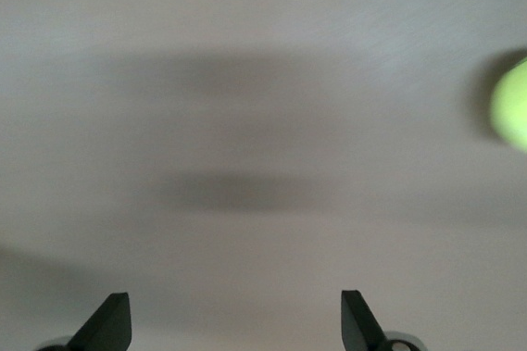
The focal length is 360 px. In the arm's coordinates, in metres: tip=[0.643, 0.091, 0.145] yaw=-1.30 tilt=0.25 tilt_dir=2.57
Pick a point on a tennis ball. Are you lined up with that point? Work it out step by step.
Tennis ball: pixel (521, 105)
Going straight down, the gripper lands at: (276, 192)
Gap right in the image ~ 0.159 m
Gap up in the image ~ 0.076 m
Image right, in the arm's axes = (cos(yaw), sin(yaw)) = (cos(-1.30), sin(-1.30)) = (0.267, -0.964)
Image up, in the arm's axes = (-sin(yaw), cos(yaw)) = (0.964, 0.267)
Move = gap right * image right + gap up * image up = 0.159 * (0.267, -0.964) + 0.076 * (0.964, 0.267) = (0.116, -0.133) m
Target = tip + move = (0.643, 0.091) + (0.116, -0.133) = (0.759, -0.042) m
Distance to move = sqrt(0.116**2 + (-0.133)**2) = 0.176 m
Lined up (within 0.02 m)? 0.176 >= 0.02, so no
